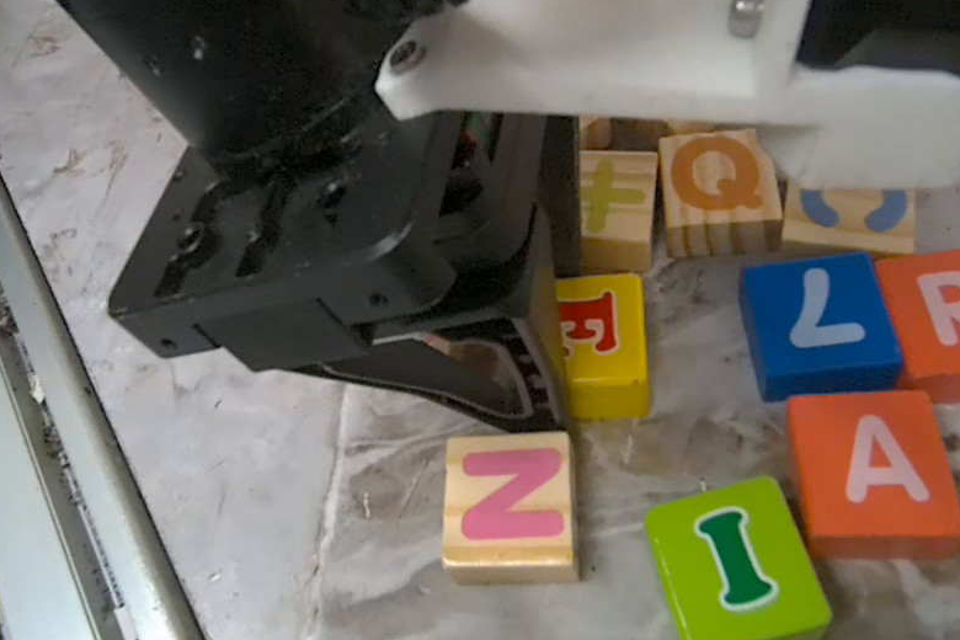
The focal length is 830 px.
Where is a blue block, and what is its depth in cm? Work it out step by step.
Location: (825, 342)
Edge pixels: (748, 337), (890, 318)
Span in pixels = sqrt((890 - 748)^2 + (337 - 318)^2) = 143 px
True span: about 3.2 cm
Distance from the camera = focal length * true span / span in pixels = 830 * 3.2 / 143 = 18.6 cm
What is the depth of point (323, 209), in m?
0.127
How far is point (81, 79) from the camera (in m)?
0.345
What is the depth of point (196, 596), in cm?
21.1
